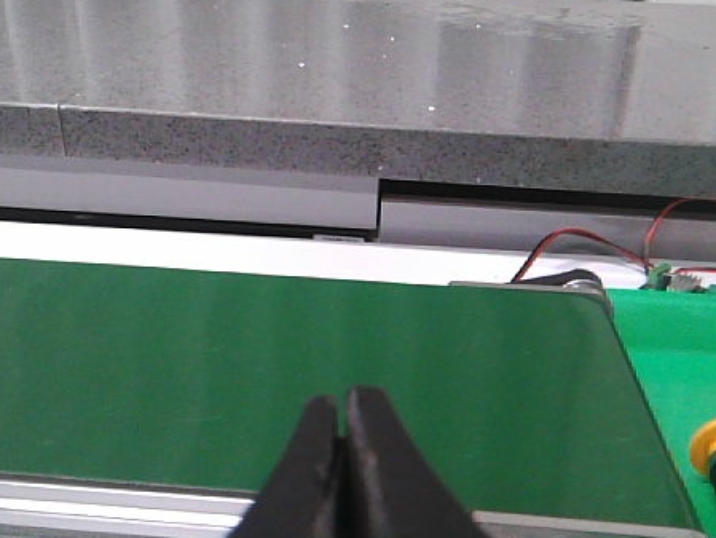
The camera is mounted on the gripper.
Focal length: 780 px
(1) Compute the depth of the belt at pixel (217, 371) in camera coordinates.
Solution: around 32.5 cm
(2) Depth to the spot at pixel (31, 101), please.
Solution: around 54.8 cm
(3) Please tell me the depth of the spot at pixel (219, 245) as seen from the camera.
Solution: around 57.2 cm
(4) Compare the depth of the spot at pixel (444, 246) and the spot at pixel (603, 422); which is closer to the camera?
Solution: the spot at pixel (603, 422)
